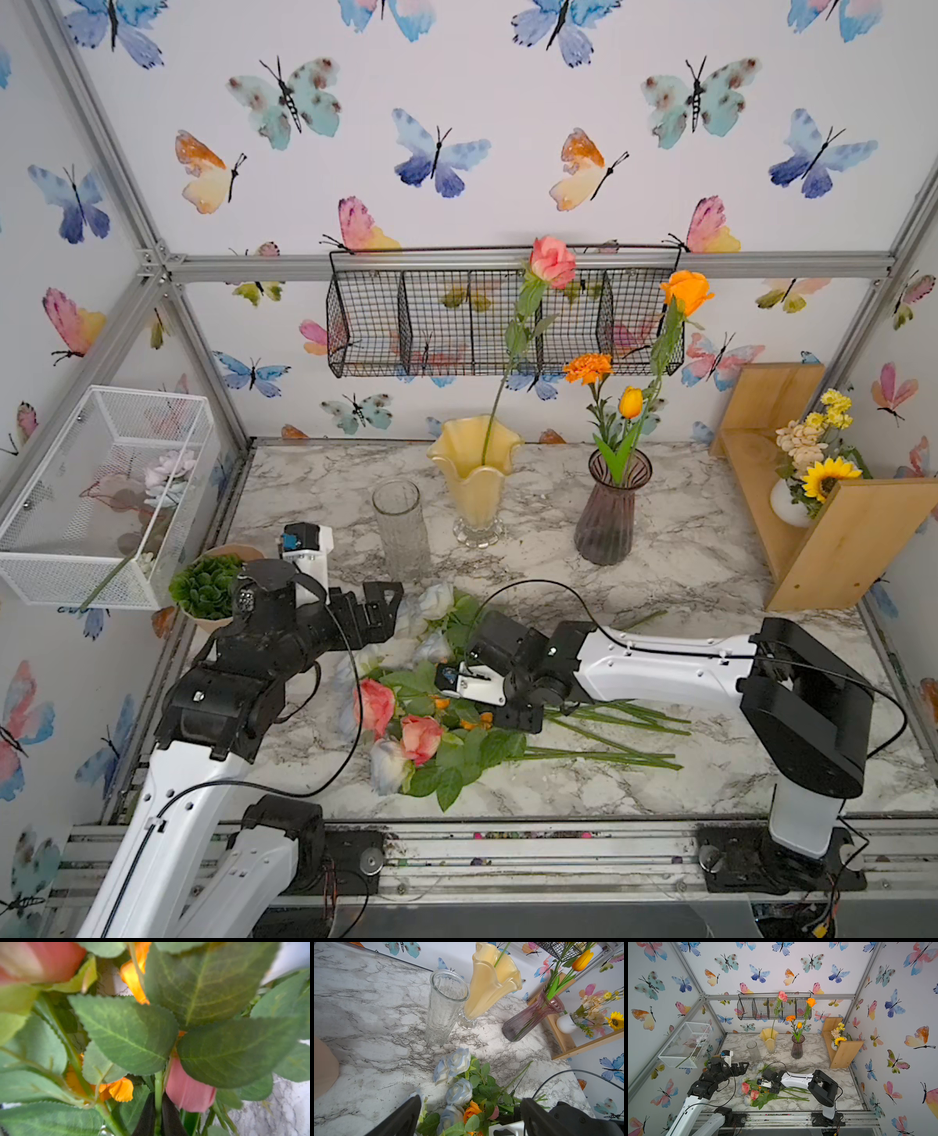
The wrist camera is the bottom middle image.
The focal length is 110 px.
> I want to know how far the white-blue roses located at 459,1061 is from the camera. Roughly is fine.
10in
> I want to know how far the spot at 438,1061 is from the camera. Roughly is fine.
13in
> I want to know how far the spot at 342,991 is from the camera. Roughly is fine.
12in
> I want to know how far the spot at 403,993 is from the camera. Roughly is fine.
15in
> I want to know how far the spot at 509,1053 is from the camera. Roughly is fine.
18in
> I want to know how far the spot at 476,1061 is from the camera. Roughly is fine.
12in
